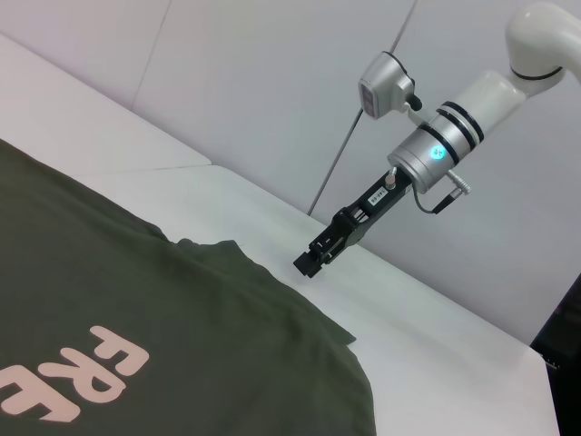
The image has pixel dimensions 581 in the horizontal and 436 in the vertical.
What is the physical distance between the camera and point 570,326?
7.004 feet

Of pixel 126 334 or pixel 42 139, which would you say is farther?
pixel 42 139

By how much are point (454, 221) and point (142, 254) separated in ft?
1.64

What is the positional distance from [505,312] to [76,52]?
85.4 centimetres

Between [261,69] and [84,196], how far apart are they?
425mm

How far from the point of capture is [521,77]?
0.55 meters

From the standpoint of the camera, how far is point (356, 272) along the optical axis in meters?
0.75

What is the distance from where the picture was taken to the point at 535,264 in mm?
802

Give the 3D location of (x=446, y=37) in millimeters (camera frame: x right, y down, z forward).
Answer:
(230, -262, 794)

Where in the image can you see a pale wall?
(272, 83)

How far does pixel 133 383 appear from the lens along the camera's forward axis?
1.181 feet

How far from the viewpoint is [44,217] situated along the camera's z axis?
503mm

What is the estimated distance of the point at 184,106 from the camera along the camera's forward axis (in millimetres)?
959

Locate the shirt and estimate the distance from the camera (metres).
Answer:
(136,301), 0.448 metres

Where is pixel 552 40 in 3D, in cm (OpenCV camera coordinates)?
(23.8, -16.1, 49.6)

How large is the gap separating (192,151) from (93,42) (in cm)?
28.1

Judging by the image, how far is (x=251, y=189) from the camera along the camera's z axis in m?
0.89

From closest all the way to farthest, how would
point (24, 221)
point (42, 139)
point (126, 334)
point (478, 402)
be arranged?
1. point (126, 334)
2. point (24, 221)
3. point (478, 402)
4. point (42, 139)

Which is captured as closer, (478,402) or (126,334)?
(126,334)
